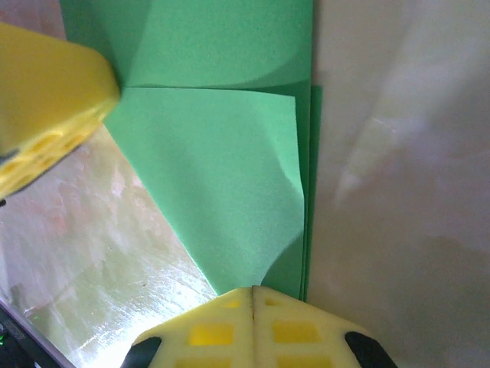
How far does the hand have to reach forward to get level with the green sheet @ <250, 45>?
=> 0.7cm
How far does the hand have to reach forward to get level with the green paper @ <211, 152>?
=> 1.2cm
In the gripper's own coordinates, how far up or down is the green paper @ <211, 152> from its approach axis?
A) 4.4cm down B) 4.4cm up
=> B)
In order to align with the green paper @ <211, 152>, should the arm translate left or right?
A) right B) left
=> B)
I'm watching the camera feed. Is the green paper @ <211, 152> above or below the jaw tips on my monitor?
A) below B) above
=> B)
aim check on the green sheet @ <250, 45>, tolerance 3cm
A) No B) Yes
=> A)
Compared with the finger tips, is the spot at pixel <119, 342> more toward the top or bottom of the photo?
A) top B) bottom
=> B)
